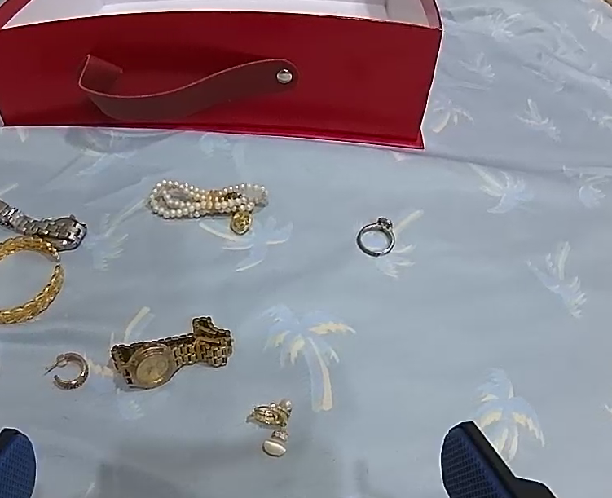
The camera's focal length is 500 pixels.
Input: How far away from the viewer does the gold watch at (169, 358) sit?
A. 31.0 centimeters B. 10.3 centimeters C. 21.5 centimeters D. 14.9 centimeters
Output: C
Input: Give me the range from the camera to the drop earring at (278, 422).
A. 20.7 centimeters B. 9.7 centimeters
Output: A
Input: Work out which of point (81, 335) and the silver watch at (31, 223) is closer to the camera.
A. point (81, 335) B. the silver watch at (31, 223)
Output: A
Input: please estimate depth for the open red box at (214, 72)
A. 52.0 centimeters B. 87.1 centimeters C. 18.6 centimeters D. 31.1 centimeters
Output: D
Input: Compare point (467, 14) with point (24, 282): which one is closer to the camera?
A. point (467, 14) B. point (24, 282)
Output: B
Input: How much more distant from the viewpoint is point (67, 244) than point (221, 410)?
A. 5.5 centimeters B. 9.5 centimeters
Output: A
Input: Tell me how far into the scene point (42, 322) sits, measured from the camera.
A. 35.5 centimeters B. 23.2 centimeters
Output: B
